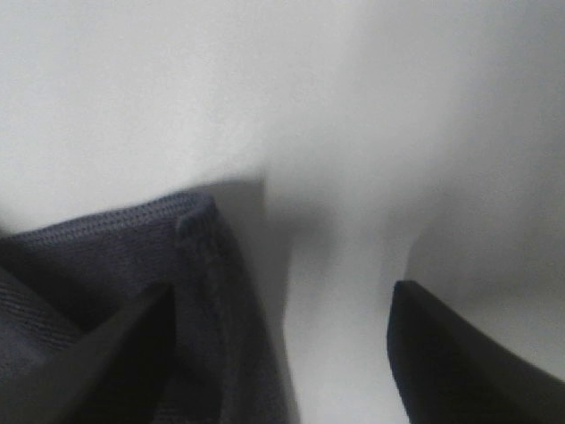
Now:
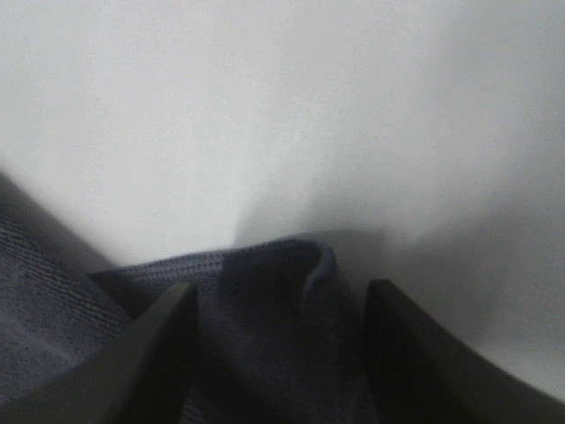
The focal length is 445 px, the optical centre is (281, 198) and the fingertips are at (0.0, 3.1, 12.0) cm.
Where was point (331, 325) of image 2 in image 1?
[209, 261]
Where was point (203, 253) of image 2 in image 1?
[96, 214]
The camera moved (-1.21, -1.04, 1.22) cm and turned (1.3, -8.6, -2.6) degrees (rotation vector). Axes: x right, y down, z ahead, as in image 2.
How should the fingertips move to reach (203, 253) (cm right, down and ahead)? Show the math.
Match in image 1: (96, 214)
Lens distortion: small
Without the rotation = (96, 214) rotated by (-1.3, 8.6, 2.6) degrees = (169, 217)
Shift in y = 217 - 253 = -36 px
Pixels from centre = 217 - 198 = 19 px
Depth = (focal length · move down - pixels from centre · move ahead) / shift = (445 · (-1.04) - 19 · 1.22) / (-36) = (-462.8 - 23.18) / (-36) = -485.98 / (-36) = 13.5 cm
Right of the camera = (x - centre x) · depth / focal length = (203 - 281) · 13.5 / 445 = -2.4 cm
Down from the camera = (y - centre y) · depth / focal length = (253 - 198) · 13.5 / 445 = 1.7 cm
From the fingertips = (right, down, depth) - fingertips = (-2.4, 1.7, 13.5) - (0.0, 3.1, 12.0) = (-2.4, -1.4, 1.5) cm
Would the fingertips close on that exact spot? no
